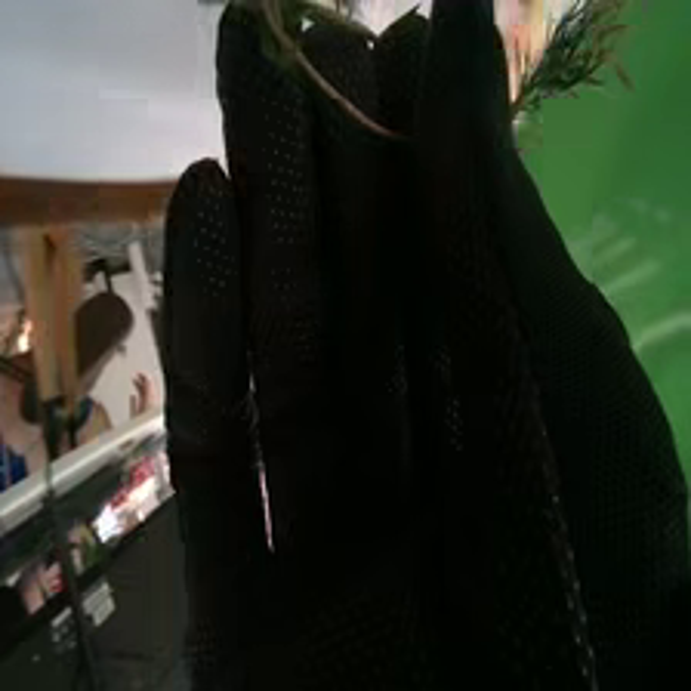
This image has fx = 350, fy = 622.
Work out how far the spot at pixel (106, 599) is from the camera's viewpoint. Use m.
0.563 meters
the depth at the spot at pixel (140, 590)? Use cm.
58.9 centimeters
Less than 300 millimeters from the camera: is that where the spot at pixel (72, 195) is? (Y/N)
Y
